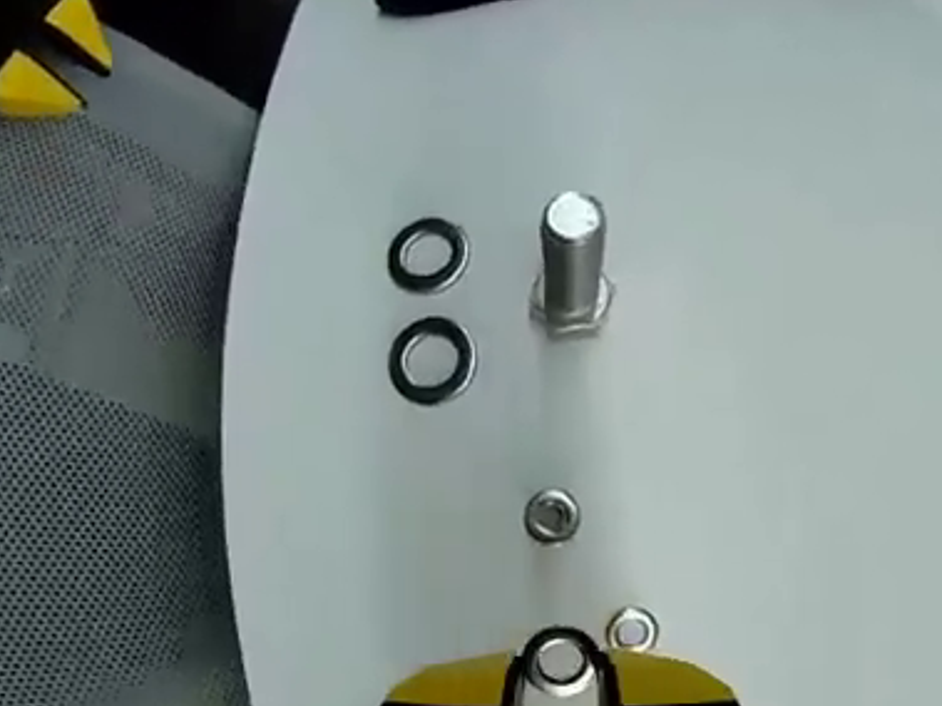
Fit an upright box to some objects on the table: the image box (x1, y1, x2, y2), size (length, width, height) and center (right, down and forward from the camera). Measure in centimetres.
- silver metal bolt: [532, 191, 614, 338]; [3.0, 2.2, 6.8]; [3.4, -2.6, 17.4] cm

